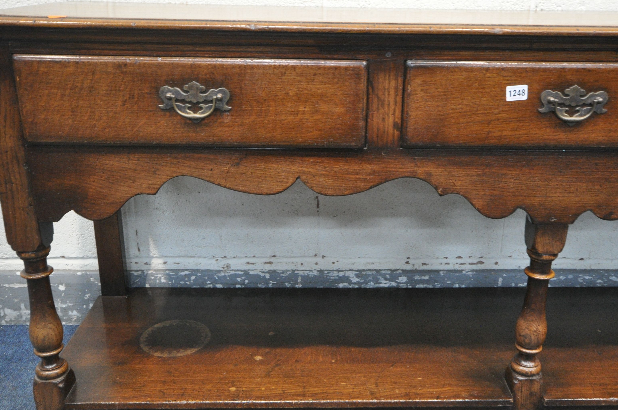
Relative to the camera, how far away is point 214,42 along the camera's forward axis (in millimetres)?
980

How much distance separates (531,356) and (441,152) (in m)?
0.50

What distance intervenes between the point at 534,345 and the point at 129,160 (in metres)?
0.88

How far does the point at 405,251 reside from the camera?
1708 millimetres

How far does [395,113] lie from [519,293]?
3.00 ft

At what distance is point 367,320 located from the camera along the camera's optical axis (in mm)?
1514

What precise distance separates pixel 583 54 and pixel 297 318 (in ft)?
3.12

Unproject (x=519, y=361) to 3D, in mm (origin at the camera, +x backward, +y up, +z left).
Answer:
(-1189, -335, -450)

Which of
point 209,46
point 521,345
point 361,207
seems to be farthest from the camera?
point 361,207

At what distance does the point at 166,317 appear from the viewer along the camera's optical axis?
1.56m

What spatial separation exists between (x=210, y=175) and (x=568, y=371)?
925 millimetres

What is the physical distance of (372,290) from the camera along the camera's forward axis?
169 centimetres

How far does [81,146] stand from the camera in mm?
1047

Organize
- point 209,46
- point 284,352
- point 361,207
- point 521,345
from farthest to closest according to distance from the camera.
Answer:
point 361,207, point 284,352, point 521,345, point 209,46

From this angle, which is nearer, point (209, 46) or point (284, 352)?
point (209, 46)

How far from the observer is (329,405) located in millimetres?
1200

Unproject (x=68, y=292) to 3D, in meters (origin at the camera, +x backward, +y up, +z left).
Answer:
(-1.75, -0.26, 0.72)

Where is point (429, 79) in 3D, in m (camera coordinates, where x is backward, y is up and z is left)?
(-0.98, 0.22, -0.21)

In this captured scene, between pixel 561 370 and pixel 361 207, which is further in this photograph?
pixel 361 207

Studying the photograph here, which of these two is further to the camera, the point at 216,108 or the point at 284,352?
the point at 284,352

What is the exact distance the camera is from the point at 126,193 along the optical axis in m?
1.07

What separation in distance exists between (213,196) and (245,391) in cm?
63

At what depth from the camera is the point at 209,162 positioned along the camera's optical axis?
105 cm
